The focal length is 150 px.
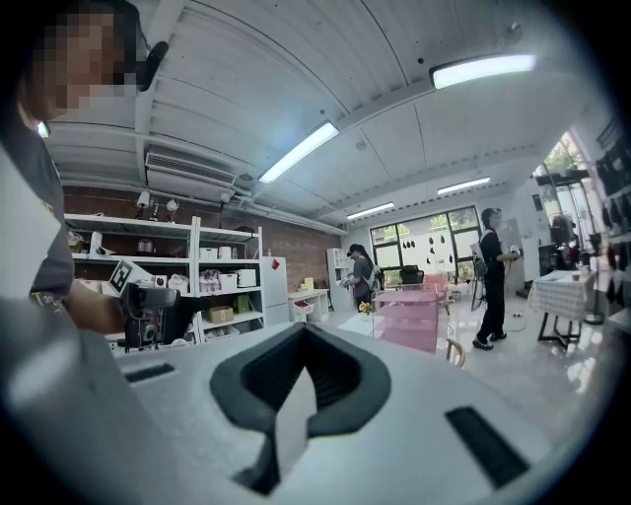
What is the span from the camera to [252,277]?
7.330 ft

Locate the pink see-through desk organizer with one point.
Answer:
(415, 316)

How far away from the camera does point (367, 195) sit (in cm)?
318.3

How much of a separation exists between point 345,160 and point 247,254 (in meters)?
2.463

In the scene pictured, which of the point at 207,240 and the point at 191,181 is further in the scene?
the point at 207,240

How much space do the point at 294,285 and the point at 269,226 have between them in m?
1.594

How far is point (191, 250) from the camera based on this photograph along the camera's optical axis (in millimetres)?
1582

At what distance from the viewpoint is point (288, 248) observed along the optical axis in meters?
3.762

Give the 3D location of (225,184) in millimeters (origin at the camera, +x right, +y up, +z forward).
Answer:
(-1304, 1040, 2012)

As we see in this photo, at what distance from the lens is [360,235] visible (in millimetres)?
5281

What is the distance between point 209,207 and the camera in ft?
7.887

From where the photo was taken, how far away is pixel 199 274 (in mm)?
1816

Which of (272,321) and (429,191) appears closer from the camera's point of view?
(272,321)

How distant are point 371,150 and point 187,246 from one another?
10.707ft

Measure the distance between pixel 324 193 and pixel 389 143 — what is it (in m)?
1.730

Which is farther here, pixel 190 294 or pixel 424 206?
pixel 424 206

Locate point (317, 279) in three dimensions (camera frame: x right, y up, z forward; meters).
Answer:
(0.248, -0.831, 4.432)

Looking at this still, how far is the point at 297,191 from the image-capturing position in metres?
3.074
